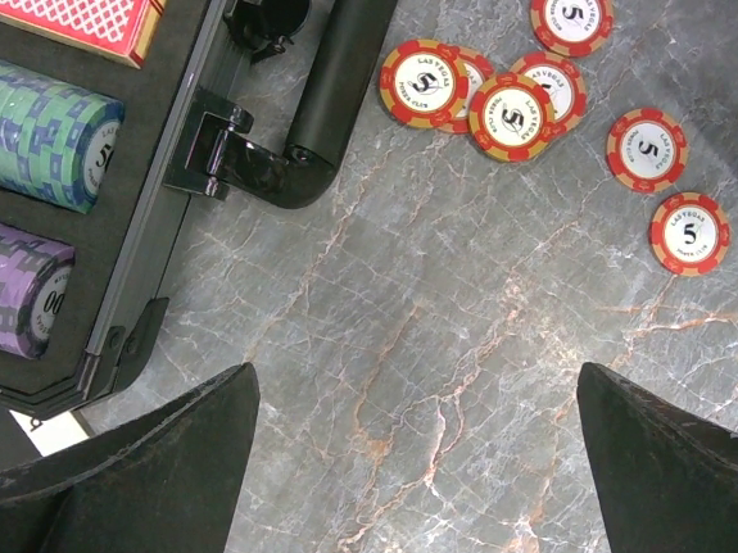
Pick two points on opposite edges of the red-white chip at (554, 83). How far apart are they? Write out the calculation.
Actual size ≈ 3.8 cm
Opposite edges: (533, 53), (581, 121)
Size in pixels = √((581 − 533)² + (121 − 53)²) = 83 px
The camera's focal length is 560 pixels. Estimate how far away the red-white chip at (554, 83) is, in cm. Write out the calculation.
Distance from the camera = focal length × actual size / size in pixels = 560 × 3.8 / 83 = 25.6 cm
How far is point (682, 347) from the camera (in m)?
0.266
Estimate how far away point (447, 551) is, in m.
0.256
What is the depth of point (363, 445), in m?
0.252
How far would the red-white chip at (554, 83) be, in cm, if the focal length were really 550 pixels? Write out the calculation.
Distance from the camera = focal length × actual size / size in pixels = 550 × 3.8 / 83 = 25.2 cm
